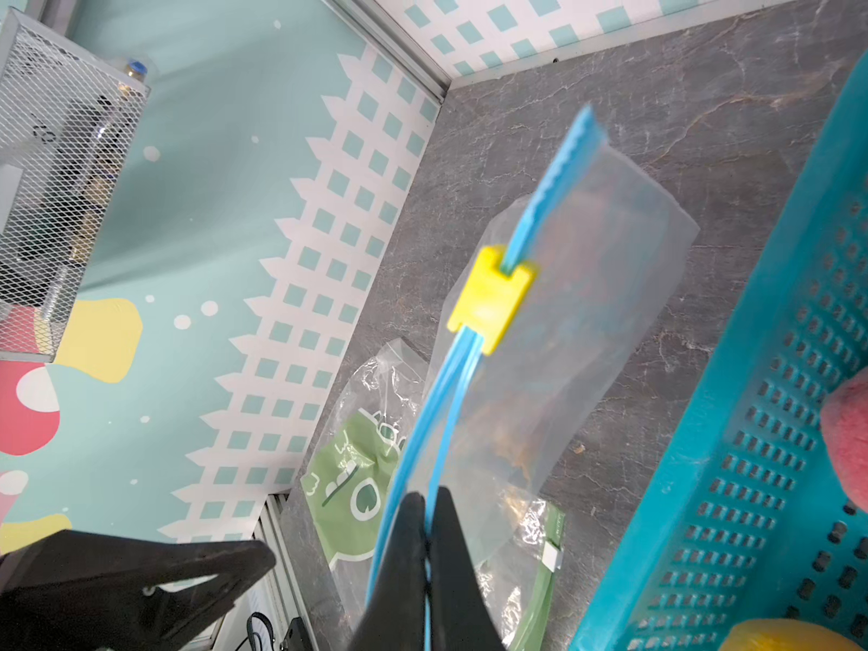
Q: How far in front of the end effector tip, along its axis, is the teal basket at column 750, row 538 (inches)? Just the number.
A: 2.1
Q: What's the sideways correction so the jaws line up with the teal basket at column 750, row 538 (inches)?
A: right: 6.3
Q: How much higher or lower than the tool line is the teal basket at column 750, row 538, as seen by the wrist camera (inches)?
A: down: 3.4
